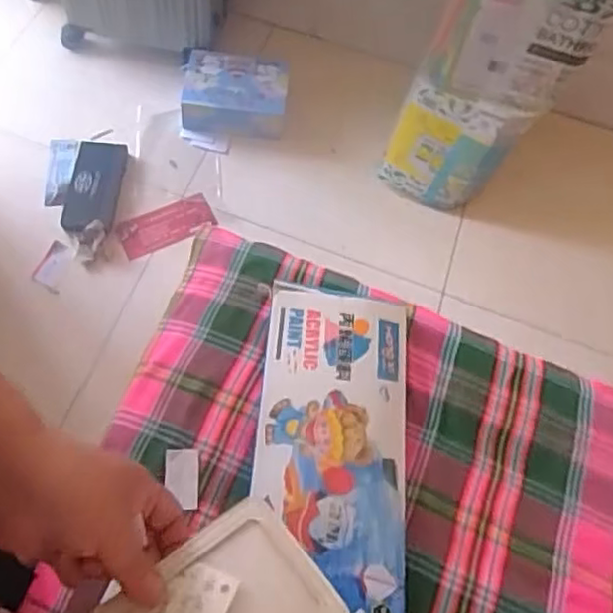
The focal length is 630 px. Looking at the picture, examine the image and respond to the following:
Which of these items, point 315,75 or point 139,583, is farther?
point 315,75

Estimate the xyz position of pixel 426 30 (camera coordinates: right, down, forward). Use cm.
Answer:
(28.9, -67.8, 147.6)

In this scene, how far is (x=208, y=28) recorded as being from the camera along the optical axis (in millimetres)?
1479

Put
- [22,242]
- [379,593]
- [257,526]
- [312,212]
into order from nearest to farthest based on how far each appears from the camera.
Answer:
[257,526]
[379,593]
[22,242]
[312,212]

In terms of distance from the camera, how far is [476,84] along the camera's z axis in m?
1.21

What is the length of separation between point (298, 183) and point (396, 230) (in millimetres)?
243

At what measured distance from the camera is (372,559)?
2.054 ft

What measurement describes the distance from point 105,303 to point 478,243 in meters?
0.80

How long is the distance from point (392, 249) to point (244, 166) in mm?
382

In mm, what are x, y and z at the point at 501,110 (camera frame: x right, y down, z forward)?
(379, -392, 1231)

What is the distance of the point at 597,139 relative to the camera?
155.1 centimetres

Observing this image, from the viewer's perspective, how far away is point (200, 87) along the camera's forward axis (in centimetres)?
137.8

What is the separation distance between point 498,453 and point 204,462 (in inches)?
11.53

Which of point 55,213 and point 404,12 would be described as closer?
point 55,213

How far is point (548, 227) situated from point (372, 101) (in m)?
0.48

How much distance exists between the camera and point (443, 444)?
68.4cm

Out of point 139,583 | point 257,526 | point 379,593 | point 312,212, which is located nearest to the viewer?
point 139,583

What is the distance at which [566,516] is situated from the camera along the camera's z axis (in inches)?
26.64

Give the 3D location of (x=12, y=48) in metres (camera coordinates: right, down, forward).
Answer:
(-0.767, -0.671, 1.483)

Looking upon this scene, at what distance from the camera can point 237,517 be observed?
0.42m

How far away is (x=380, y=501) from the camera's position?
2.098ft

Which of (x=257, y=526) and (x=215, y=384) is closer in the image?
(x=257, y=526)

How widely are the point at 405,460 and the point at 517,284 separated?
0.84m
